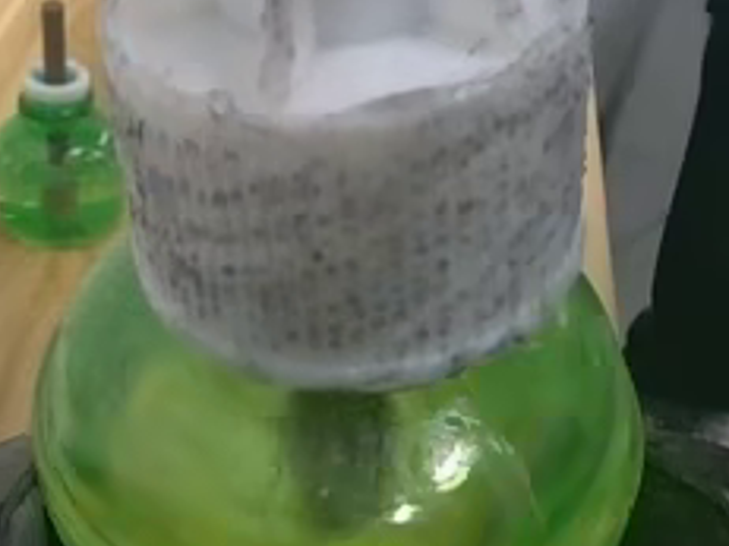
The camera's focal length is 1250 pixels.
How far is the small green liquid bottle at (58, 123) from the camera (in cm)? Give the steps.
Actual size ≈ 7.4 cm
Endpoints: (58, 4), (58, 247)
Apparent size = 247 - 4 = 243 px
Depth = focal length × actual size / apparent size = 1250 × 7.4 / 243 = 38.1 cm
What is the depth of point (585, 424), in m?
0.077
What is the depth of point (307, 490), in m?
0.071
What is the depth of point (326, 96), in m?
0.057
